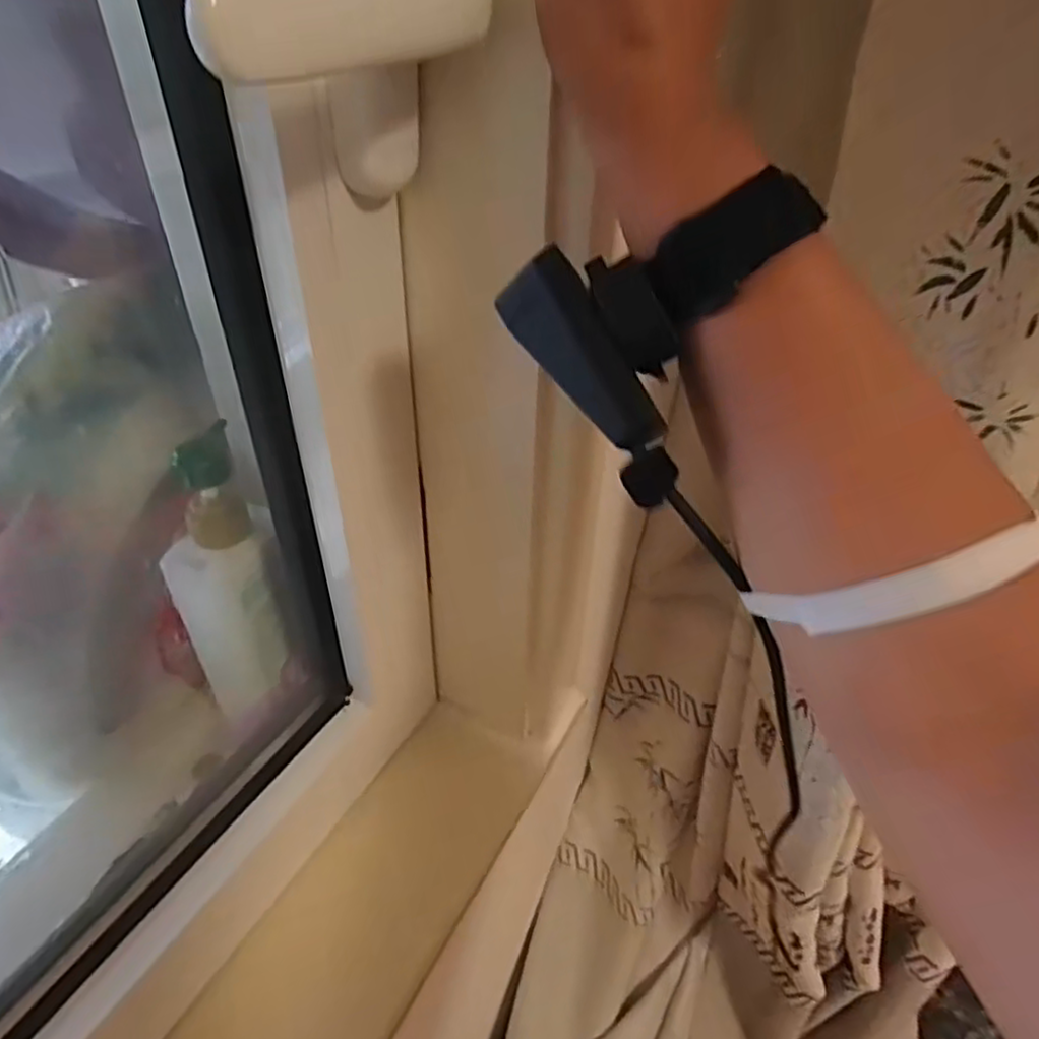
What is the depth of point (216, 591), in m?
0.421
